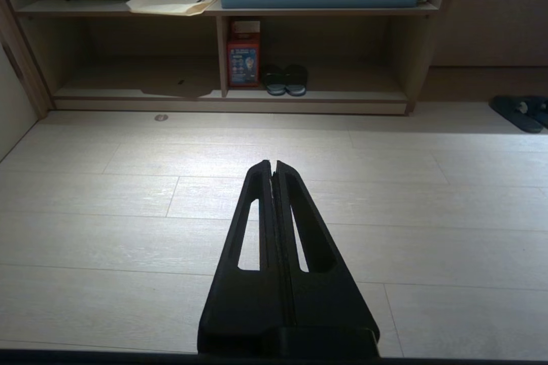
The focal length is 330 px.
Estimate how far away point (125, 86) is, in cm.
154.0
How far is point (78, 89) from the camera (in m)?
1.532
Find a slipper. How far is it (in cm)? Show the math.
Position in the image: (511, 107)
Opposite edges: (499, 95), (542, 127)
Size in the image = √((542 - 499)² + (127 - 95)²) = 54 px
Real size ≈ 22.5 cm
Distance from the camera = focal length · real size / size in the image = 330 · 22.5 / 54 = 137.5 cm
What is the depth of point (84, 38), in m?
1.712
